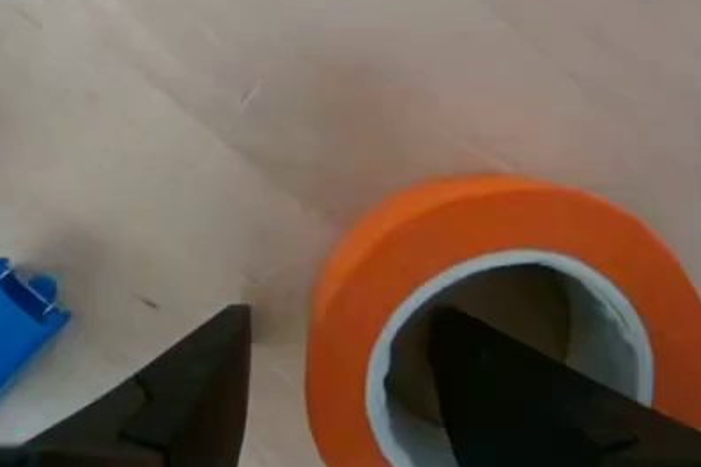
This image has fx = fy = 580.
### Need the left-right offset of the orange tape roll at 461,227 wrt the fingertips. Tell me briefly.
1.4 cm right, approximately.

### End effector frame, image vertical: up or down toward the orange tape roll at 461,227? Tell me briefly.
Up, in the image.

